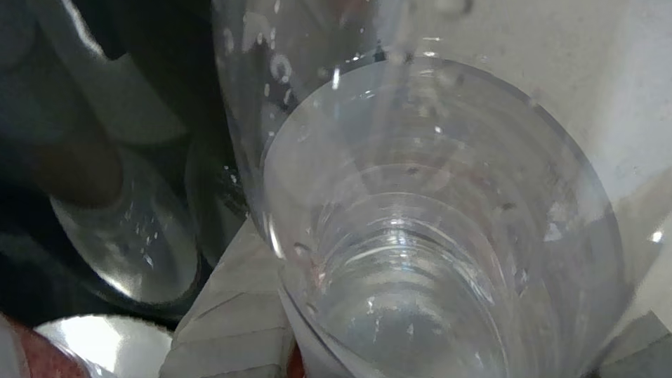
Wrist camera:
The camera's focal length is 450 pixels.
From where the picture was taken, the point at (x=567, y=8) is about 305 mm away.
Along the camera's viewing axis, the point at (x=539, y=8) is 304 mm out.
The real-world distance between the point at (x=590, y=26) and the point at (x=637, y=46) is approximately 33 mm.
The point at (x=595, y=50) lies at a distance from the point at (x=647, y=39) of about 42 mm.
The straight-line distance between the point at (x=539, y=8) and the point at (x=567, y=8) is 21 mm.
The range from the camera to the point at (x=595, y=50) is 284 mm.
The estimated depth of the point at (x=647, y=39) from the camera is 289 mm.
